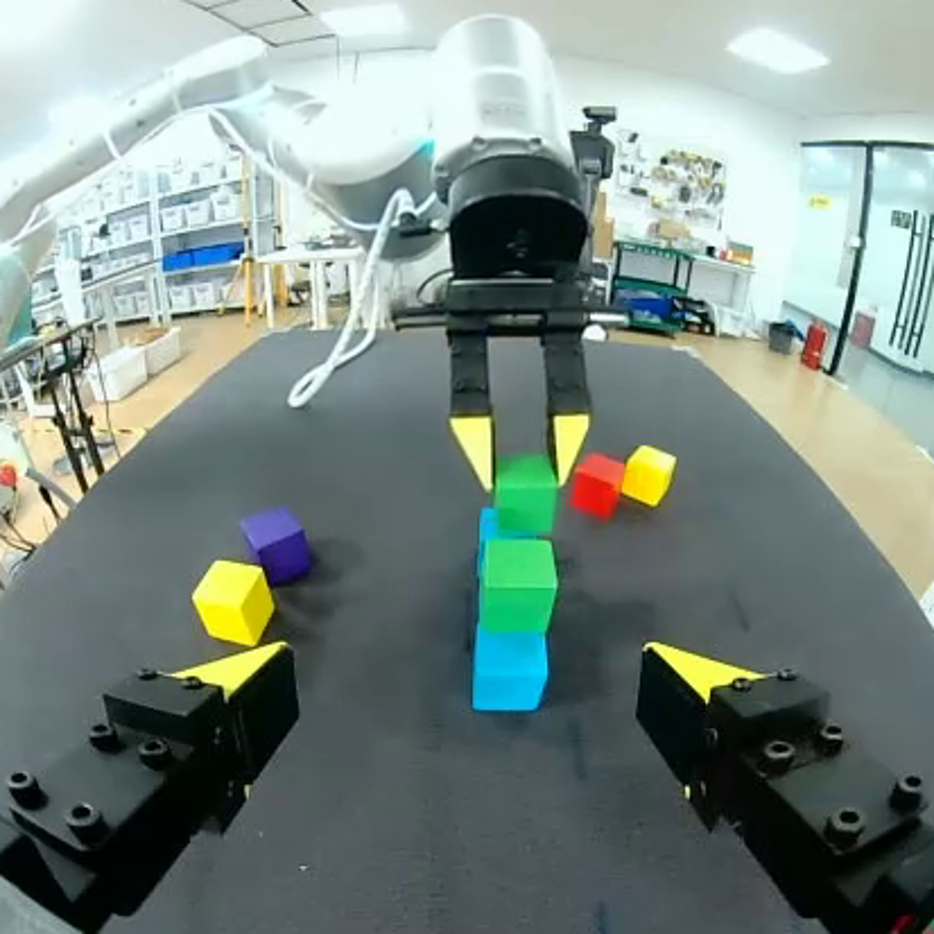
To tow the purple cube @ (272, 532) over to the green cube @ (519, 573), which way should the robot drag it, left or right?
right
For a person standing opposite the camera and facing it, which side of the red cube @ (598, 476) is the yellow cube @ (231, 595) on from their point of view, right or left?
right
Making a collage where they overlap and the real depth order is kept, which of the yellow cube @ (231, 595) or the red cube @ (598, 476) goes in front?
the yellow cube
If the picture were rotated 270 degrees clockwise, would the yellow cube @ (231, 595) appear below or above the red cube @ (598, 476)?
below
